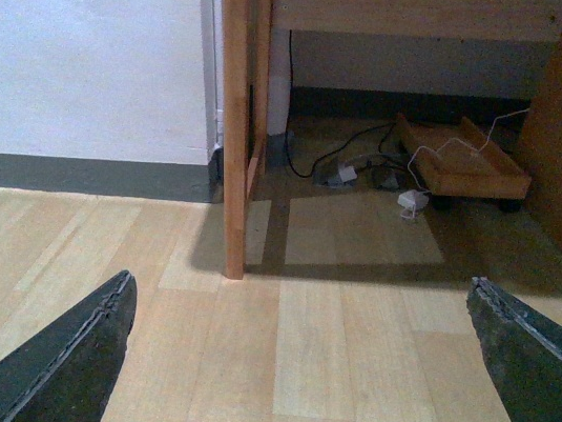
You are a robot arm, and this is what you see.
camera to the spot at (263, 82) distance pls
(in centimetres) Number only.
112.4
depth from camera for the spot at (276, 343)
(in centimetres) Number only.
71.5
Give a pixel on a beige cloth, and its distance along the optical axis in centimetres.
not in frame
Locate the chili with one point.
chili not visible
